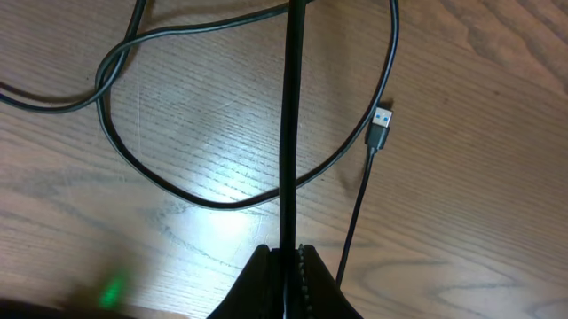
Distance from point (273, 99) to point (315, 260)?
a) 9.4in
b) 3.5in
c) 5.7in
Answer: c)
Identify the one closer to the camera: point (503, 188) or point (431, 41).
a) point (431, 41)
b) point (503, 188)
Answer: a)
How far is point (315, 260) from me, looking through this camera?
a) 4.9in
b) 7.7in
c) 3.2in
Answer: c)
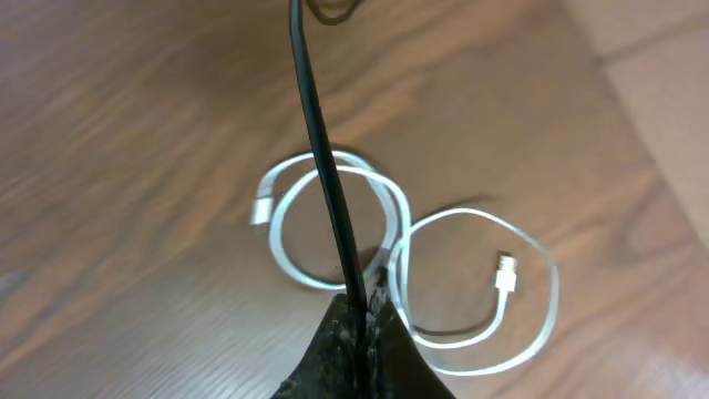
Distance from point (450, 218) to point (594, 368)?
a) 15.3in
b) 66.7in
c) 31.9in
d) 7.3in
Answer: d)
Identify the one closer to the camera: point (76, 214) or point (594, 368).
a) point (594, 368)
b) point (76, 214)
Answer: b)
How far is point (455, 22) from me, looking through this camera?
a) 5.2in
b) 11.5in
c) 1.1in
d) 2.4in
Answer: b)
